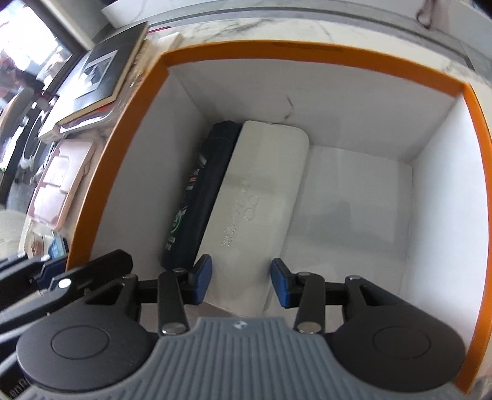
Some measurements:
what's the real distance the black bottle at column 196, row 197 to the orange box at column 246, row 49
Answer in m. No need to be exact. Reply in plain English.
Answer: About 0.12 metres, straight-line.
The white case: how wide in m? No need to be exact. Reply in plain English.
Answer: About 0.06 metres across.
